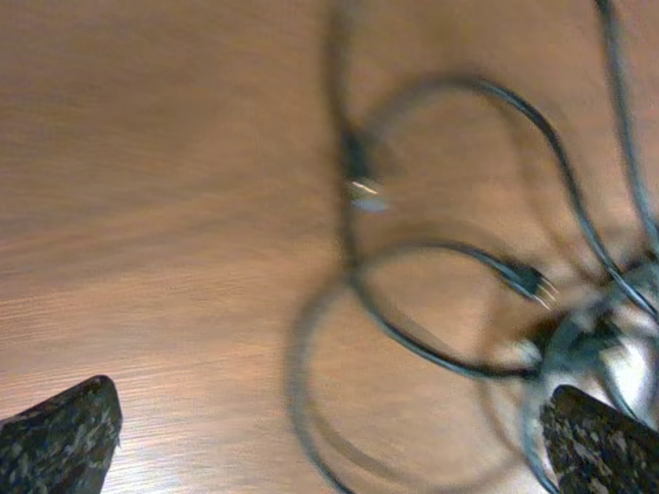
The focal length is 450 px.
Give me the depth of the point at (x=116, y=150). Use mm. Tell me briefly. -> The depth of the point at (x=116, y=150) is 266 millimeters.
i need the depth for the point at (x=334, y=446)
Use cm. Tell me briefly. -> The distance from the camera to the point at (x=334, y=446) is 25.7 centimeters.
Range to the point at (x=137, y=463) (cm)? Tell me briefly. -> The camera sees the point at (x=137, y=463) at a depth of 26.4 centimeters.
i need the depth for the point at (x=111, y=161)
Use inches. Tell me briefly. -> The estimated depth of the point at (x=111, y=161) from the camera is 10.5 inches.
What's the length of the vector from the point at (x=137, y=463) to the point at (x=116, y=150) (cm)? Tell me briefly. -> Straight-line distance, the point at (x=137, y=463) to the point at (x=116, y=150): 18.5 centimeters.
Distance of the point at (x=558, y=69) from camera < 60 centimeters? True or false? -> true
